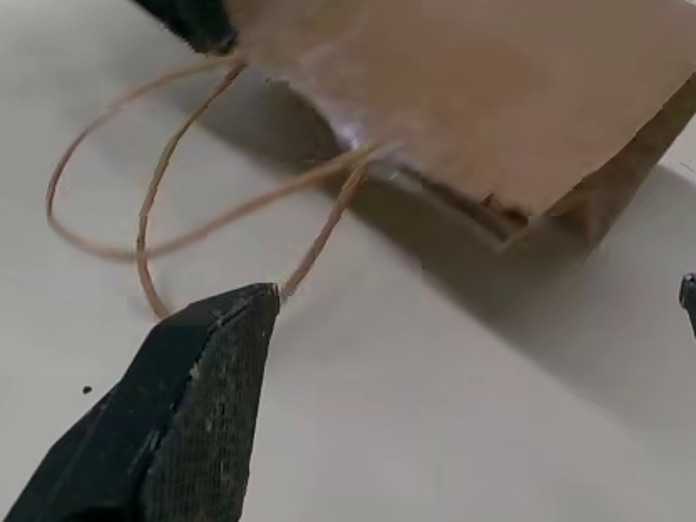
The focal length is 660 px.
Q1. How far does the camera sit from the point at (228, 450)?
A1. About 82 millimeters from the camera.

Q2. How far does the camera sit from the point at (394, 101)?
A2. About 233 millimeters from the camera.

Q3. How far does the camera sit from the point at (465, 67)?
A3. About 235 millimeters from the camera.

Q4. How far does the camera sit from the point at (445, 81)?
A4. About 233 millimeters from the camera.

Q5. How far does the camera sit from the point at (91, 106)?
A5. About 321 millimeters from the camera.

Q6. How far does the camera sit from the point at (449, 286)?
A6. About 263 millimeters from the camera.

